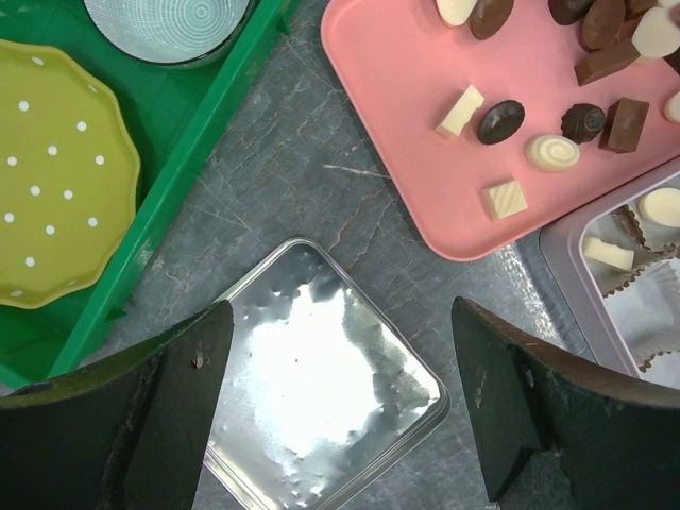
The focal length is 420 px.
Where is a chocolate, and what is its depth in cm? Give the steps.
Location: (499, 120)
Edges: (480, 141), (519, 103)
Apparent size = √((519 - 480)² + (141 - 103)²) = 54 px
Physical size ≈ 3.6 cm
Distance from the camera = focal length · physical size / apparent size = 420 · 3.6 / 54 = 28.0 cm
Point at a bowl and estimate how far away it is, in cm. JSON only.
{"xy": [170, 21], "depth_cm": 29.5}
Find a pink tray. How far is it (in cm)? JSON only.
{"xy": [393, 96], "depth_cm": 31.2}
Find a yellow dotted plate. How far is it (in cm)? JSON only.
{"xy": [64, 170], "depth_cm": 31.7}
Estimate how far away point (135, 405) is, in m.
0.08
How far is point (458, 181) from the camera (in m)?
0.32
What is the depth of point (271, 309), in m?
0.33
